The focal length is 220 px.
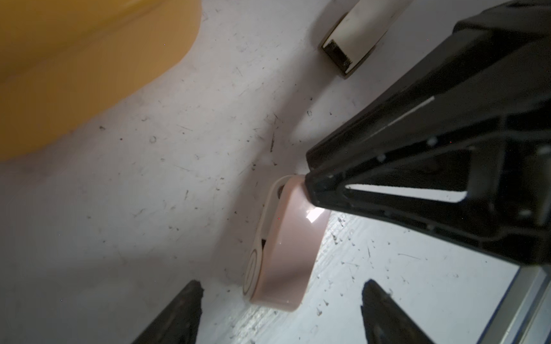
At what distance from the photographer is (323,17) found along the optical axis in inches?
5.79

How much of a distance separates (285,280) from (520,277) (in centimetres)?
21.7

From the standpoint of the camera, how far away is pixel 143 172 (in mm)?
117

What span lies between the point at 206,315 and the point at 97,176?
8.9 cm

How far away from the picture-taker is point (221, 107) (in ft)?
0.419

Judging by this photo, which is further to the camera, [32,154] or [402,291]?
[402,291]

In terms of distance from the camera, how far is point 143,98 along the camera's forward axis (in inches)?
4.68

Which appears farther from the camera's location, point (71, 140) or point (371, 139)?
point (71, 140)

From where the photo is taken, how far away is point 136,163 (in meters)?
0.117

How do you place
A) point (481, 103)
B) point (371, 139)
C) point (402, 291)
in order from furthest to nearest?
1. point (402, 291)
2. point (371, 139)
3. point (481, 103)

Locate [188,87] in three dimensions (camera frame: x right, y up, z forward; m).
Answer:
(-0.050, 0.046, 0.124)

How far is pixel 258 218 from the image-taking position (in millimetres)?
130

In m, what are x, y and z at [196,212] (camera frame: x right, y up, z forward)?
(-0.044, -0.021, 0.122)

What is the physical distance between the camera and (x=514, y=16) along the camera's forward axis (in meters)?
0.075

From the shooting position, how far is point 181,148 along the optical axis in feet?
0.400

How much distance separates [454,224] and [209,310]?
12.4 centimetres

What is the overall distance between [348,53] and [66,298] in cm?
18.9

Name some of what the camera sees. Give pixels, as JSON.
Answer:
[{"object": "pink stapler", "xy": [287, 245]}]
